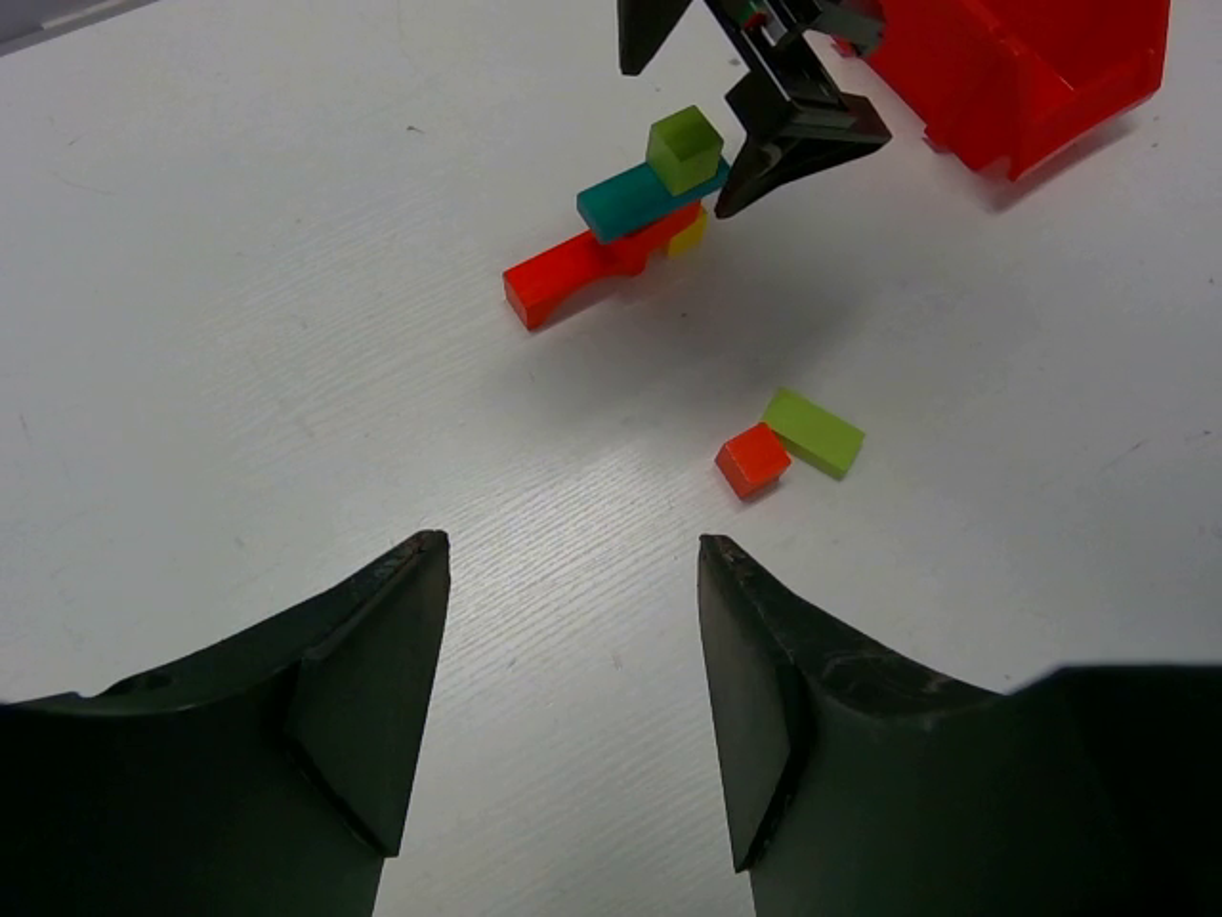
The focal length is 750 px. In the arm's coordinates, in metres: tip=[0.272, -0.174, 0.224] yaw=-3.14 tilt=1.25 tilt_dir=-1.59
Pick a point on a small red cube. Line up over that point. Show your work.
Small red cube: pixel (753, 461)
Spot straight below the gripper: (554, 665)
Gap right in the image ≈ 0.092 m
Gap up in the image ≈ 0.093 m
Image right, in the arm's axes = (cos(yaw), sin(yaw)) = (cos(-3.14), sin(-3.14)) = (-1.000, -0.002)
Image up, in the arm's axes = (-sin(yaw), cos(yaw)) = (0.002, -1.000)
Move = gap right × image right + gap up × image up = 0.092 × (-1.000, -0.002) + 0.093 × (0.002, -1.000) = (-0.092, -0.093) m
Target = tip + move = (0.272, -0.174) + (-0.092, -0.093) = (0.180, -0.267) m
Distance to move = √((-0.092)² + (-0.093)²) = 0.131 m
Lined up already (within 0.02 m)? 0.131 ≥ 0.02, so no
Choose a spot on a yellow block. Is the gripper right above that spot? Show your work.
Yellow block: pixel (688, 234)
Spot straight below the gripper: (554, 665)
Gap right in the image ≈ 0.066 m
Gap up in the image ≈ 0.228 m
Image right, in the arm's axes = (cos(yaw), sin(yaw)) = (cos(-3.14), sin(-3.14)) = (-1.000, -0.002)
Image up, in the arm's axes = (-sin(yaw), cos(yaw)) = (0.002, -1.000)
Move = gap right × image right + gap up × image up = 0.066 × (-1.000, -0.002) + 0.228 × (0.002, -1.000) = (-0.066, -0.228) m
Target = tip + move = (0.272, -0.174) + (-0.066, -0.228) = (0.206, -0.402) m
Distance to move = √((-0.066)² + (-0.228)²) = 0.237 m
Lined up (within 0.02 m)? 0.237 ≥ 0.02, so no
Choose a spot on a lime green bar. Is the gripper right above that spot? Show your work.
Lime green bar: pixel (814, 430)
Spot straight below the gripper: (554, 665)
Gap right in the image ≈ 0.128 m
Gap up in the image ≈ 0.116 m
Image right, in the arm's axes = (cos(yaw), sin(yaw)) = (cos(-3.14), sin(-3.14)) = (-1.000, -0.002)
Image up, in the arm's axes = (-sin(yaw), cos(yaw)) = (0.002, -1.000)
Move = gap right × image right + gap up × image up = 0.128 × (-1.000, -0.002) + 0.116 × (0.002, -1.000) = (-0.128, -0.116) m
Target = tip + move = (0.272, -0.174) + (-0.128, -0.116) = (0.144, -0.290) m
Distance to move = √((-0.128)² + (-0.116)²) = 0.173 m
Lined up (within 0.02 m)? 0.173 ≥ 0.02, so no
